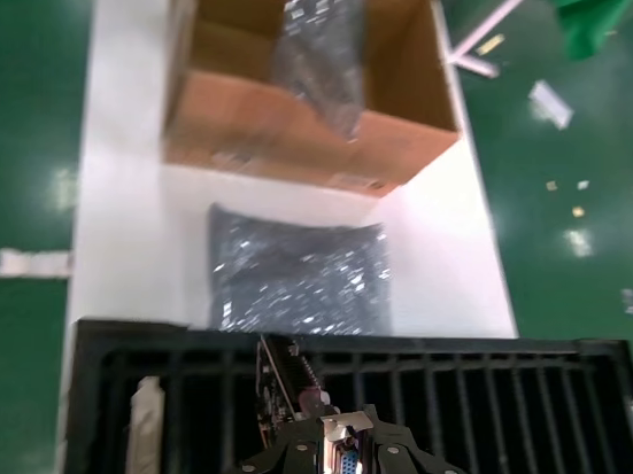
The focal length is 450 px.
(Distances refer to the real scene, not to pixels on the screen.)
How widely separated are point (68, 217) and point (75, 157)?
0.165 meters

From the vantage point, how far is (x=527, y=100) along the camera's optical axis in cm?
229.5

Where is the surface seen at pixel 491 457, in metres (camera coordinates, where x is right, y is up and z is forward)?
(0.169, -0.214, 0.426)

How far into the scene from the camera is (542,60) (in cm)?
250.6

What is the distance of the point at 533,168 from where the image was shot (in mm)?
2113

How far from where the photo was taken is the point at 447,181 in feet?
2.369

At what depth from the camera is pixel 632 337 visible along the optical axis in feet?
6.541

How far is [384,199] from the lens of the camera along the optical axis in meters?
0.652

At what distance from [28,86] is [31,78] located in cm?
2.6

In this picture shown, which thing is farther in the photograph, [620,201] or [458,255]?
[620,201]

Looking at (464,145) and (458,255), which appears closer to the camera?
(458,255)

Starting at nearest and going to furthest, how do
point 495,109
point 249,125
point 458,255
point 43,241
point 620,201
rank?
point 249,125 → point 458,255 → point 43,241 → point 495,109 → point 620,201

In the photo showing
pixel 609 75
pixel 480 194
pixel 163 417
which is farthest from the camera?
pixel 609 75

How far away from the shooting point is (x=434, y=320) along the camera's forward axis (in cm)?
60.8

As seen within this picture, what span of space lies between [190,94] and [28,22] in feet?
3.757

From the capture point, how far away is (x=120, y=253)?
0.470 meters

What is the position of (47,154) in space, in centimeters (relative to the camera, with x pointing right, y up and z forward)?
(-66.6, 20.5, 111.6)

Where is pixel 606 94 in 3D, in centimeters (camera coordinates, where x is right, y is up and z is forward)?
(174.6, 85.9, 270.4)

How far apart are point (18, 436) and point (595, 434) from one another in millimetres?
1018

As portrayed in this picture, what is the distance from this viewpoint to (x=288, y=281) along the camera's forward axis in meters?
0.511

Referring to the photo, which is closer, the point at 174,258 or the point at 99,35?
the point at 174,258

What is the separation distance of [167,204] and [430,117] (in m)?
0.335

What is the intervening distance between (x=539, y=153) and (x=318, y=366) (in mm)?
2152
